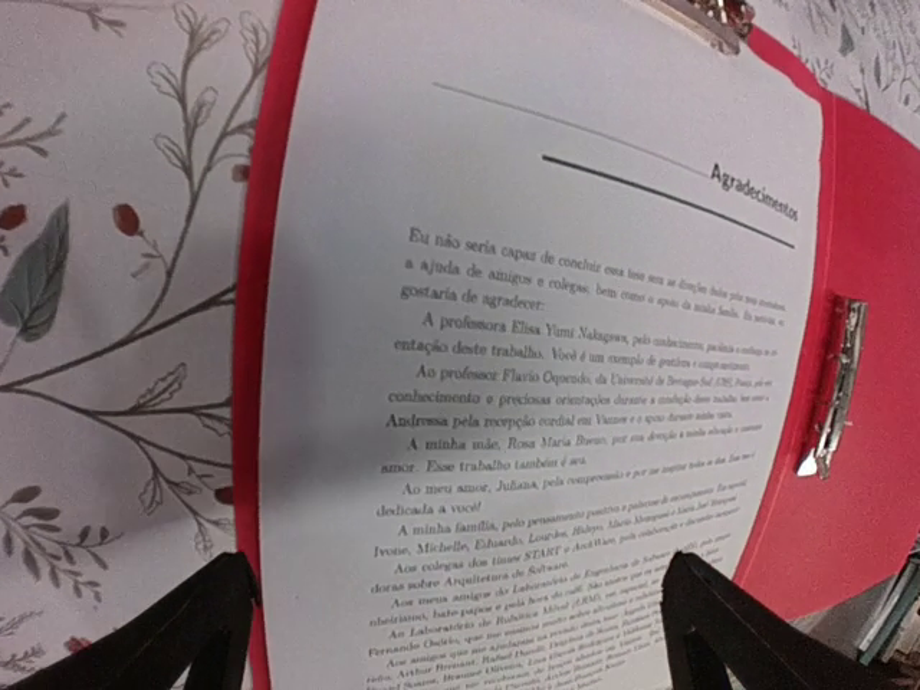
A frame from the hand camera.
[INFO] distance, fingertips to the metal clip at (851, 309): 239 mm
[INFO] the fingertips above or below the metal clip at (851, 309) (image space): below
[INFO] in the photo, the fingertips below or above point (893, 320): below
